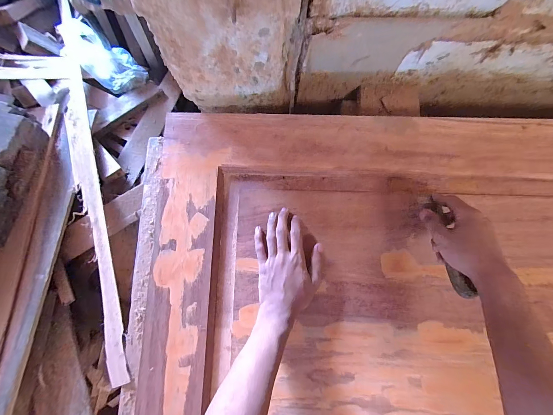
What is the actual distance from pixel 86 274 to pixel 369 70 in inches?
30.32

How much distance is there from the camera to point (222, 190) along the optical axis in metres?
0.451

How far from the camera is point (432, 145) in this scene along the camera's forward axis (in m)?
0.443

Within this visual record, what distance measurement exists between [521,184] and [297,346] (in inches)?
18.35

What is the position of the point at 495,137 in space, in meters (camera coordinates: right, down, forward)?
(0.381, -0.122, 0.444)

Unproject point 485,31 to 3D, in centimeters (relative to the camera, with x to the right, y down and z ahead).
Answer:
(34.7, -29.2, 42.4)

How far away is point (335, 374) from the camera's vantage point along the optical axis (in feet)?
1.314

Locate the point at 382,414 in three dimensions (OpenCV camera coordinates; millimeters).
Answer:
(161, 314, 388)

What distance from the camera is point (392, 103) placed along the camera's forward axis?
1.844ft

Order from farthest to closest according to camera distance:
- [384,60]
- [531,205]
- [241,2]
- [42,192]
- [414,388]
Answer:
[42,192] → [384,60] → [531,205] → [414,388] → [241,2]

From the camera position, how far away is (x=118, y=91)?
0.787 metres

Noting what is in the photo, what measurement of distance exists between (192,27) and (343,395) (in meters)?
0.583

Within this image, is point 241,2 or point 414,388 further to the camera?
point 414,388

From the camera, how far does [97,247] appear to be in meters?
0.537

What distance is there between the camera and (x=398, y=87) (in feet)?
1.851

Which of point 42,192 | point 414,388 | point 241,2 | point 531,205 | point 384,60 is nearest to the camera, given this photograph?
point 241,2

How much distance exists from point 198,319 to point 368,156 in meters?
0.397

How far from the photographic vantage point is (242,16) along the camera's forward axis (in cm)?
33.1

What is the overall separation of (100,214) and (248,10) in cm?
50.3

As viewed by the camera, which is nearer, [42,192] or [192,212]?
[192,212]

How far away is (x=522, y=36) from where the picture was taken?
0.440m

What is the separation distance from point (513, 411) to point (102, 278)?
64.9 centimetres
